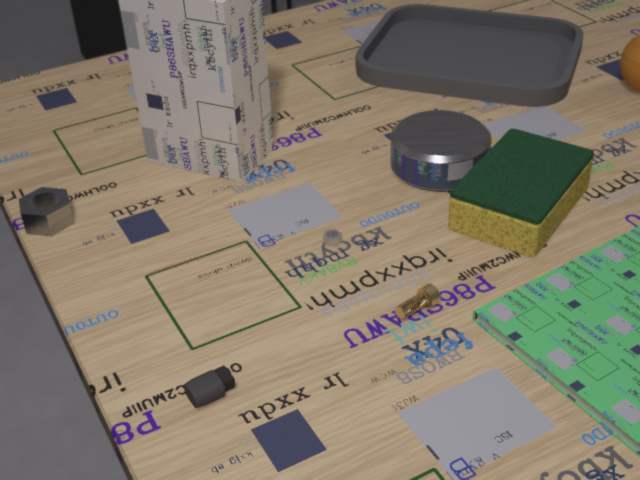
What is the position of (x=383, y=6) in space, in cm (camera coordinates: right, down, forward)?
(7.6, -27.9, 106.2)

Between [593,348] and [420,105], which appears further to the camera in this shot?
[420,105]

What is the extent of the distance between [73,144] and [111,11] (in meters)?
1.713

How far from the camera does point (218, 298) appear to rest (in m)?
0.643

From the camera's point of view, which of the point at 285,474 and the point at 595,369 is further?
the point at 595,369

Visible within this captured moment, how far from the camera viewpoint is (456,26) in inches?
39.39

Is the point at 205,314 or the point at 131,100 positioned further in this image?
the point at 131,100

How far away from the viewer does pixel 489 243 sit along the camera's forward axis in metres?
0.683

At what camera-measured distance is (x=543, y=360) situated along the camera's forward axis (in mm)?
568

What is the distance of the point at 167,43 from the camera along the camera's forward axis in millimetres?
711

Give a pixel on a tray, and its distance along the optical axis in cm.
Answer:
[472, 54], 94.2 cm

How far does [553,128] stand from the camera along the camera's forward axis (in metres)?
0.819

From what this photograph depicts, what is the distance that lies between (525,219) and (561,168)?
0.241 feet

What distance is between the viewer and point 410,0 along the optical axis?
1.073 meters

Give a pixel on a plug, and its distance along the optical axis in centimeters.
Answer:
(209,386), 55.5 centimeters

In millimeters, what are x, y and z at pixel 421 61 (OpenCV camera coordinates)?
(107, -188, 933)

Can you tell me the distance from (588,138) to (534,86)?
3.16 inches

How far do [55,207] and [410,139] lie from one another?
0.967 feet

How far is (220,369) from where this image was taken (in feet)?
1.864
